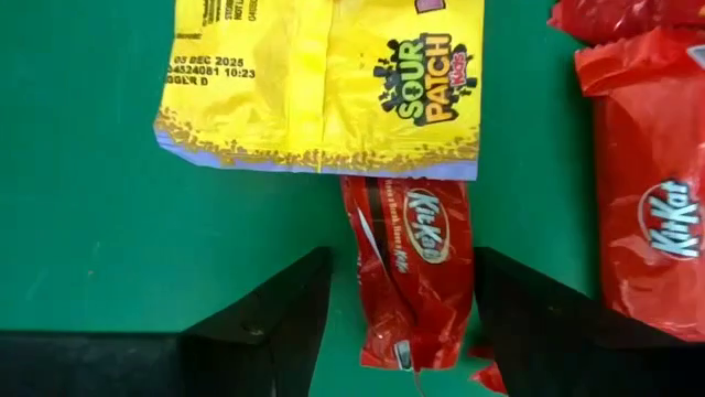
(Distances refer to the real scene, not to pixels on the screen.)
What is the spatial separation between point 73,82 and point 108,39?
17 millimetres

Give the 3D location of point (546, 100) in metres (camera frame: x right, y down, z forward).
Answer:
(0.054, -0.029, 0.101)

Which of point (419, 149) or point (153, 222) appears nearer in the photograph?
point (419, 149)

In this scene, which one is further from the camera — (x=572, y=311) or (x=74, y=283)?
(x=74, y=283)

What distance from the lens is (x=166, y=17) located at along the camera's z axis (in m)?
0.10

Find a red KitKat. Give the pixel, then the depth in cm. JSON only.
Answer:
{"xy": [416, 265], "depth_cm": 9.3}

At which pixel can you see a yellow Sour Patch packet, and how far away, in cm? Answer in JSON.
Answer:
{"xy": [325, 82], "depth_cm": 8.5}

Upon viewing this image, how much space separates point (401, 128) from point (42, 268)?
12.3 centimetres

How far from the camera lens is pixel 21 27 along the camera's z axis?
0.10 meters

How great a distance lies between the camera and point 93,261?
0.374 feet

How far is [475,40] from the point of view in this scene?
82mm

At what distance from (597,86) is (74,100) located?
0.482 ft

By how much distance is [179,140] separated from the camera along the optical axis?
3.32 inches

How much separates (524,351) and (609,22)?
86 millimetres

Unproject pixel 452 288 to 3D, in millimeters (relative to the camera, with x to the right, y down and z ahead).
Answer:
(26, 23, 95)

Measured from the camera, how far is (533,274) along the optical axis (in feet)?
0.27

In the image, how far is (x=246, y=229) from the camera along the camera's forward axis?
110 mm

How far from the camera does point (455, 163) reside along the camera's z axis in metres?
0.08
